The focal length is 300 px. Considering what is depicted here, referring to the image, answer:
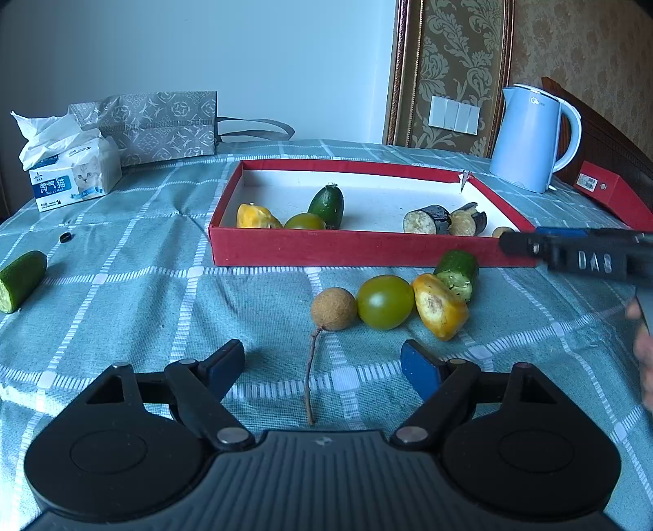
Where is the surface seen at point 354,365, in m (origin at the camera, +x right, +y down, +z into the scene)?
(0.017, 0.050, 0.160)

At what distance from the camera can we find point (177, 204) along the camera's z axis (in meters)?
0.311

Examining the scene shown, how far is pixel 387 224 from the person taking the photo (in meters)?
0.307

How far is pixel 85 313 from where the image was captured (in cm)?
16.9

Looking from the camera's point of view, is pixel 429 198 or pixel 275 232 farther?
pixel 429 198

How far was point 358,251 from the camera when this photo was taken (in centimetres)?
22.9

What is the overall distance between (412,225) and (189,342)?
21.0cm

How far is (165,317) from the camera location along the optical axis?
17.8 centimetres

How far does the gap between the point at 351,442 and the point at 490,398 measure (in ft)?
0.188

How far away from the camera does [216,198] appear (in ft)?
1.103

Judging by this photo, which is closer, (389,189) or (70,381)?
(70,381)

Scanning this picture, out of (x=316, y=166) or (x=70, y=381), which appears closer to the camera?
(x=70, y=381)

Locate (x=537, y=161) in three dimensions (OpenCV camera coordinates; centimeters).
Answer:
(46.4, -24.0, 50.8)

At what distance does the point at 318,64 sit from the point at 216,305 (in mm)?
723

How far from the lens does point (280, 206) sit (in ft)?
1.048

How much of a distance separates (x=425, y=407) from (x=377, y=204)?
0.974 feet

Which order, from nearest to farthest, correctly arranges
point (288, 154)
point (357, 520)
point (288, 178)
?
1. point (357, 520)
2. point (288, 178)
3. point (288, 154)

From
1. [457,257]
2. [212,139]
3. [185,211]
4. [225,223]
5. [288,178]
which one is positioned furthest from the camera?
[212,139]

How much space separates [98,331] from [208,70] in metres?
0.720

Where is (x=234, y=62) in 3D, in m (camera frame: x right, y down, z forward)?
(-0.220, -0.524, 0.610)

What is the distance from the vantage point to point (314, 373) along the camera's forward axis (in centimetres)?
15.4

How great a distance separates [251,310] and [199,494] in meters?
0.153

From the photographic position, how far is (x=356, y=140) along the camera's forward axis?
786mm
